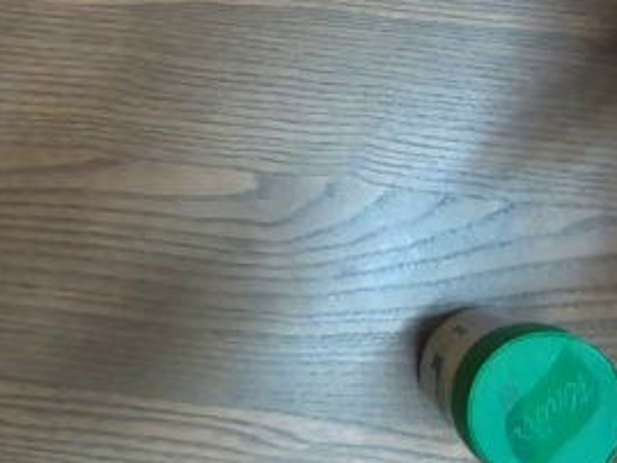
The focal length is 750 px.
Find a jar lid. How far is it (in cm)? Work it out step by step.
Pixel: (542, 406)
Opposite edges: (480, 365), (613, 455)
Size in the image = sqrt((613 - 480)**2 + (455 - 365)**2) = 161 px
True size ~ 6.6 cm
Depth = focal length * true size / size in the image = 750 * 6.6 / 161 = 30.7 cm
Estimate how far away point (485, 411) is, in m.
0.298
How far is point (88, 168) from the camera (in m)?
0.391
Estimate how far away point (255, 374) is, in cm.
38.6
